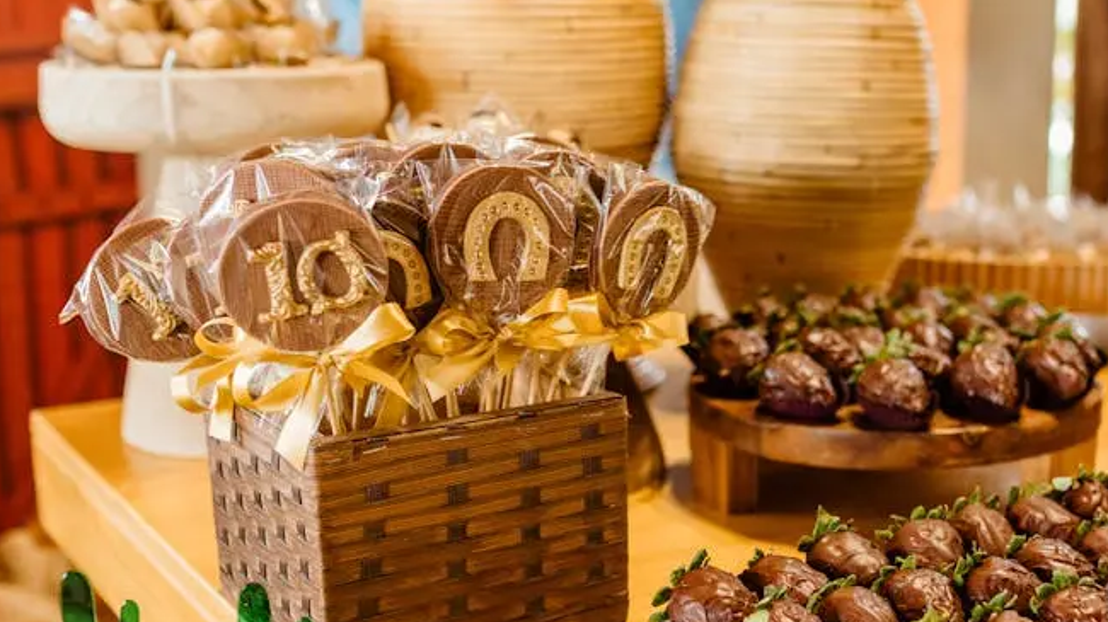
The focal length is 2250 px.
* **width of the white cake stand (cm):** 15.1
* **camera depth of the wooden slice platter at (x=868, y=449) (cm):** 94.7
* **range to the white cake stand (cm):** 103.6
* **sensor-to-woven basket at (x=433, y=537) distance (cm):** 83.2
